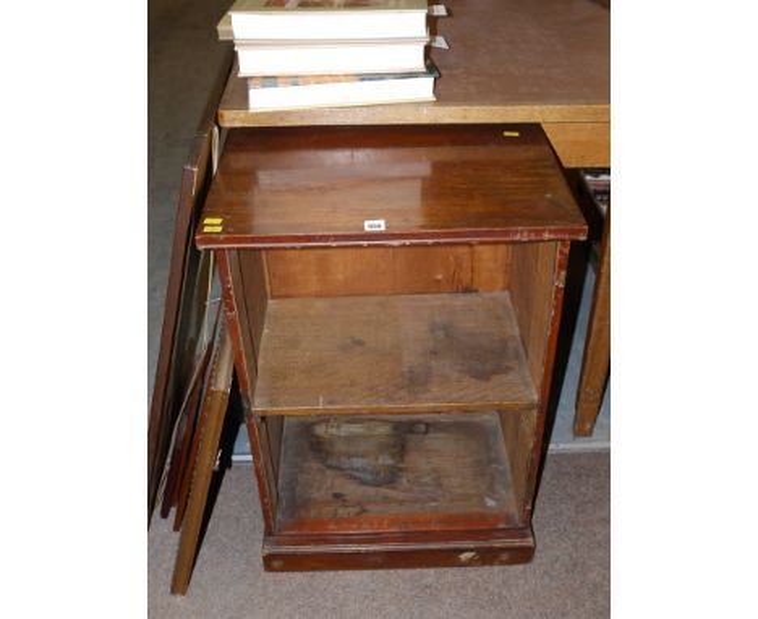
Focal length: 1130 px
Report the depth value at the surface at 287,461. Reply in plain English.
Answer:
Looking through the camera, the surface at 287,461 is about 217 cm away.
Need depth of the white book @ 331,57 from the camera. Reply in plain English.
Answer:
By my estimate, the white book @ 331,57 is 172 cm from the camera.
Which is further off, the surface at 371,282 or the surface at 391,115? Reply in plain English.
Answer:
Of the pair the surface at 371,282 and the surface at 391,115, the one farther out is the surface at 371,282.
What's the distance from my viewpoint to the surface at 350,49? Reply in plain English.
Answer:
The surface at 350,49 sits 172 cm from the camera.
How distant is the white book @ 331,57 from the surface at 391,115? Reply in plain English.
Answer:
Straight-line distance, the surface at 391,115 to the white book @ 331,57: 13 cm.
